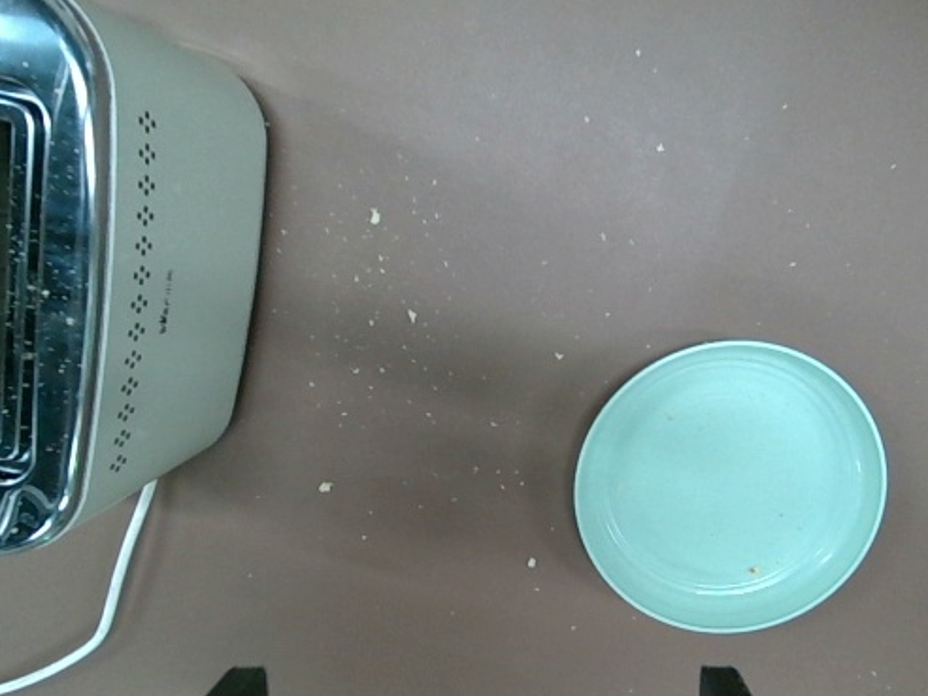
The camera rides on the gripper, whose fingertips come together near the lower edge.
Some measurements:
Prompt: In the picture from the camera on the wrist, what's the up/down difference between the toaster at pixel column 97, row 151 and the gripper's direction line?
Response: 15.1 centimetres up

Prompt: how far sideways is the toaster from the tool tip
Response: 16.0 centimetres to the left

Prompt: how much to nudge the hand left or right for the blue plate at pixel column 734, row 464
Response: 14.3 centimetres to the right

